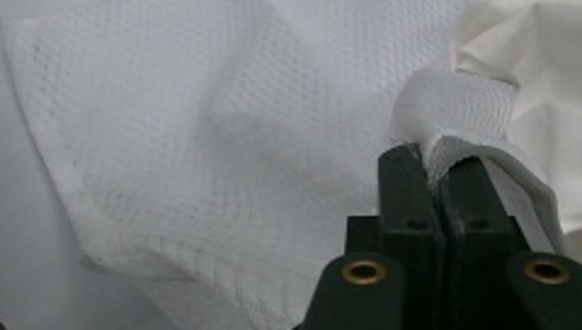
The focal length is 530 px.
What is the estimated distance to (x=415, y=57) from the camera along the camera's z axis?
0.292m

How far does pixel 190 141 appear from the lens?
0.260 meters

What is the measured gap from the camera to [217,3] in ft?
1.062

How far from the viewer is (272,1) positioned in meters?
0.325

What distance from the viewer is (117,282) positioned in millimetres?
220

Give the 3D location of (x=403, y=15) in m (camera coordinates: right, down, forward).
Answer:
(0.070, -0.092, 0.316)

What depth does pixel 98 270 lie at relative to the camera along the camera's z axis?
0.733 feet

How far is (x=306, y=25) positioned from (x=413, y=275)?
251mm

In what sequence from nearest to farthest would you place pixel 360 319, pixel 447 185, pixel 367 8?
pixel 360 319 < pixel 447 185 < pixel 367 8

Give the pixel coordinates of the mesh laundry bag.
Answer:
(221, 110)

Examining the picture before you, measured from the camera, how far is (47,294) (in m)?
0.219

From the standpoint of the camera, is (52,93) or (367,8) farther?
(367,8)

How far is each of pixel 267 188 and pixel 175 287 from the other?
5.7cm

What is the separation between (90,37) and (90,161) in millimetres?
88

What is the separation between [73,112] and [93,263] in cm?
8.5

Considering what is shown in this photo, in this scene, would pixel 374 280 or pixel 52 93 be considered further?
pixel 52 93

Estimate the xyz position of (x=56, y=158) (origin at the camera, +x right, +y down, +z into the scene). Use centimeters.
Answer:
(-10.5, -0.3, 25.8)

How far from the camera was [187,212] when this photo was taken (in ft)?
0.777
